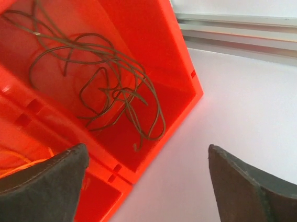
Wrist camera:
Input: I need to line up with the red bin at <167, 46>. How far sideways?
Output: Right: 0.6 inches.
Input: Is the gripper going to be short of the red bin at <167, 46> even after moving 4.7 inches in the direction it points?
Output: Nope.
